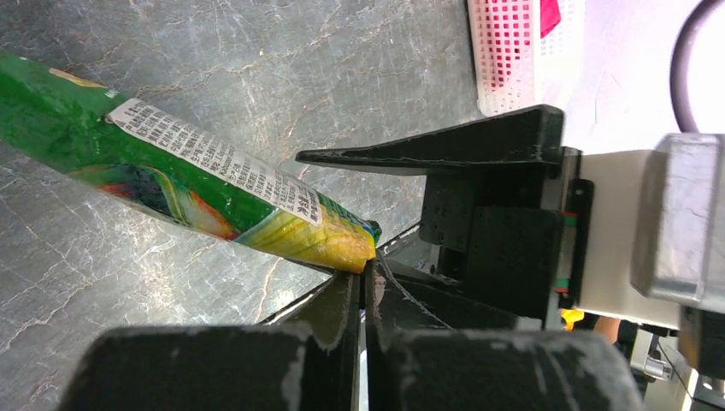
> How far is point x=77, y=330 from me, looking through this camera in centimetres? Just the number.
20.7
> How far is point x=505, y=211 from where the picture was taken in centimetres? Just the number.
15.5
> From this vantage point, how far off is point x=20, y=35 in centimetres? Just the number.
16.9
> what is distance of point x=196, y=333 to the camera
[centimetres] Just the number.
3.4
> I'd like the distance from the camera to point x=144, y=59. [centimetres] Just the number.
21.0
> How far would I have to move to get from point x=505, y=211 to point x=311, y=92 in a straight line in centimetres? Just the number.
21.5
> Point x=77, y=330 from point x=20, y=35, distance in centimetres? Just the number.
15.4
